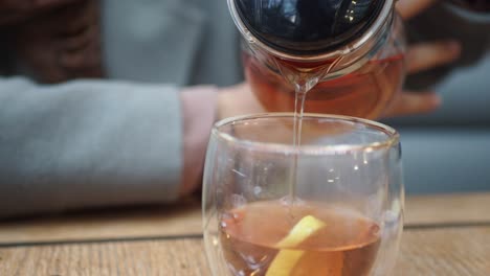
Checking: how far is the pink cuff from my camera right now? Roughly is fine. 659 millimeters
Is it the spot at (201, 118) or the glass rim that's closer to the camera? the glass rim
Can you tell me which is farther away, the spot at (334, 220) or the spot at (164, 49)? the spot at (164, 49)
